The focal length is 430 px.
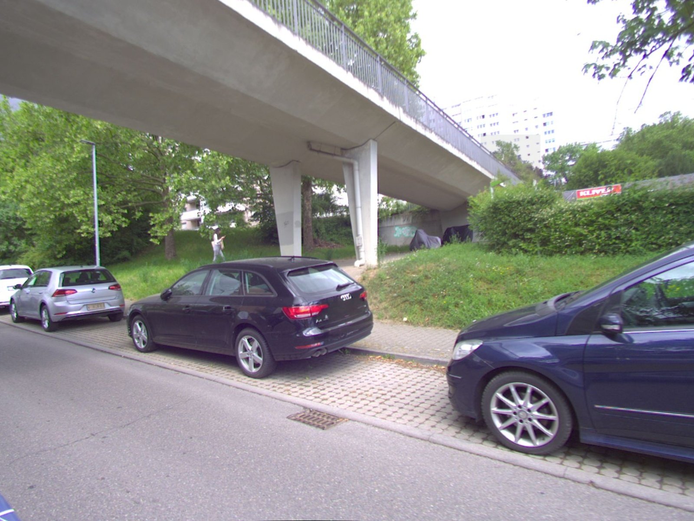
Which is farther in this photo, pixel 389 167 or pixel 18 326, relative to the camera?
pixel 389 167

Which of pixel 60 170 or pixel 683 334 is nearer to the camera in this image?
pixel 683 334

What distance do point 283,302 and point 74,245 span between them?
1097 inches

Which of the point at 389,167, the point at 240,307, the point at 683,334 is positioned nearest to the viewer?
the point at 683,334

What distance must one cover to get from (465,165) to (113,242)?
2217cm

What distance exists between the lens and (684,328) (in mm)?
2804

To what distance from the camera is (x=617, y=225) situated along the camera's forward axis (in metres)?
8.42

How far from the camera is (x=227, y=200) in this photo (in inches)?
778

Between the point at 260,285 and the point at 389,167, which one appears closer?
the point at 260,285

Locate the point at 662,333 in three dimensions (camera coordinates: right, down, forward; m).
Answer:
(1.95, 0.44, 2.85)

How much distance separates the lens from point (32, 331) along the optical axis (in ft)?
31.4

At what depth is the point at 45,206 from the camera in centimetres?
2157

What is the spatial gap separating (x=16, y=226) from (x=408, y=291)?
98.0 ft

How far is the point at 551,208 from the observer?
9.10 metres

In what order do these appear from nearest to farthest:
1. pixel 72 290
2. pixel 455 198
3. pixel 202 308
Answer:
pixel 202 308
pixel 72 290
pixel 455 198

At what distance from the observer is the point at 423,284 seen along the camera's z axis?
9.20 meters

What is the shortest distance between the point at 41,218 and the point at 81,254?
19.5ft

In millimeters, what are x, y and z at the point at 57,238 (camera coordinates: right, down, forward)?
(-18379, -1364, 26165)

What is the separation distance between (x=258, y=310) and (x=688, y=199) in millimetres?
7479

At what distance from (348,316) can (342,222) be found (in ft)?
98.9

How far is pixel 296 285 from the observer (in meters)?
5.30

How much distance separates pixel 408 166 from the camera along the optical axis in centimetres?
1685

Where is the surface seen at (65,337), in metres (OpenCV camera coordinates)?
(-5.98, 1.59, 8.78)
